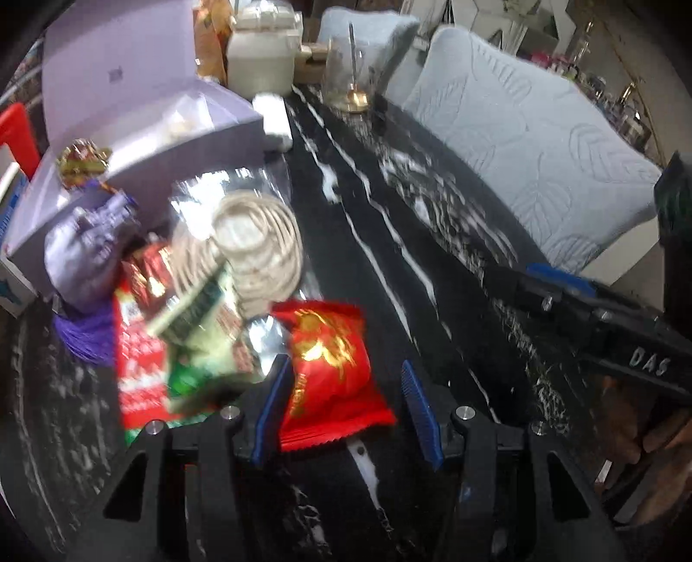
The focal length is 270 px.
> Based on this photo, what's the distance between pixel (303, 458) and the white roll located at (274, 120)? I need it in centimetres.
They're about 28.3 centimetres apart.
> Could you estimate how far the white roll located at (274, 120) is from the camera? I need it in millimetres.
It's about 222 millimetres away.
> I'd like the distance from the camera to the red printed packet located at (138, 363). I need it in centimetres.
Estimated at 10.1 centimetres.
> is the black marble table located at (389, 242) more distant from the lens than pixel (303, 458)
Yes
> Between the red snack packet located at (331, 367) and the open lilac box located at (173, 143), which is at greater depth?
The farther one is the open lilac box.
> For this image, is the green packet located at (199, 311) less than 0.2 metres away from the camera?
Yes
